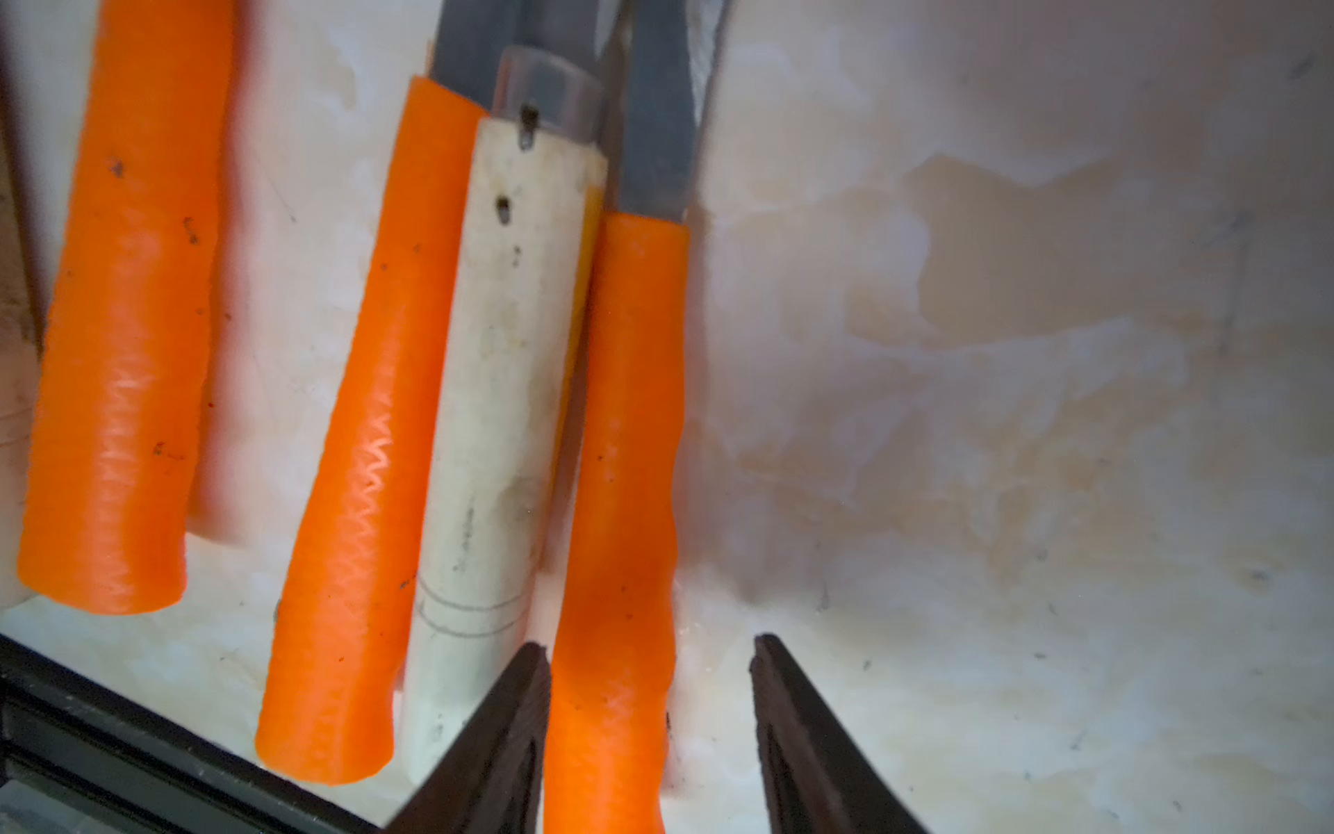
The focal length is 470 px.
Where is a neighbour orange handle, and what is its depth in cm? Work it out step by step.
Position in the image: (613, 661)
Edge pixels: (573, 523), (674, 530)
Apparent size = √((674 - 573)² + (530 - 523)²) = 101 px
True size ≈ 2.0 cm
Distance from the camera = focal length × true size / apparent size = 470 × 2.0 / 101 = 9.3 cm
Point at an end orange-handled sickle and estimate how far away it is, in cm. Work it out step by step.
Position in the image: (344, 612)
Edge pixels: (317, 782), (441, 86)
Apparent size = √((441 - 317)² + (782 - 86)²) = 707 px
True size ≈ 14.0 cm
Distance from the camera = focal length × true size / apparent size = 470 × 14.0 / 707 = 9.3 cm
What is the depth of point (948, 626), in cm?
10.2
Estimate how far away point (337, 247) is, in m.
0.10
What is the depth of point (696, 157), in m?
0.08
